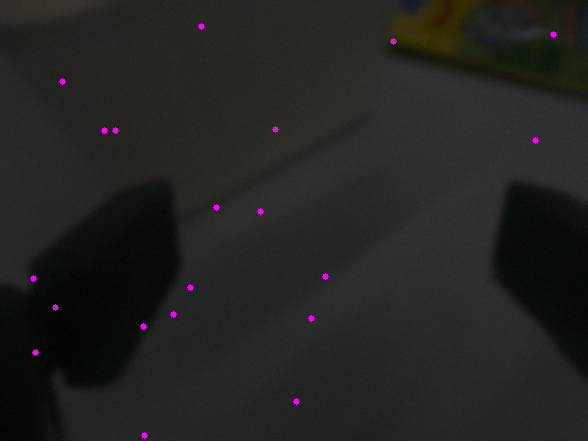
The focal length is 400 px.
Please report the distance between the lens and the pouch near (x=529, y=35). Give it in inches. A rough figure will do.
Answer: 8 inches
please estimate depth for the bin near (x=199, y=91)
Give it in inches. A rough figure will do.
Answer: 5 inches
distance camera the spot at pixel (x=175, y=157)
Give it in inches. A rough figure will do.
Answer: 5 inches
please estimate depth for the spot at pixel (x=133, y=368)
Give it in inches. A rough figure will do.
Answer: 5 inches
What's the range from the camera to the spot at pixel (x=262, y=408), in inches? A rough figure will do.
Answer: 5 inches
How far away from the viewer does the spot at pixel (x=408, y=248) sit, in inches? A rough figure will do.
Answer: 6 inches
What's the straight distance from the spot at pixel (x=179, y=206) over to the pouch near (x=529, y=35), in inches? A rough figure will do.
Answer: 8 inches
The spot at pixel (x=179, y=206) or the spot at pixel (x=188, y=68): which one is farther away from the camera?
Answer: The spot at pixel (x=179, y=206)
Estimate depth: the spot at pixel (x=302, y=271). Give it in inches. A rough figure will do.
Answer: 6 inches
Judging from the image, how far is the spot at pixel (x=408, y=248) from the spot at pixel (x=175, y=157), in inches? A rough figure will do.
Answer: 4 inches
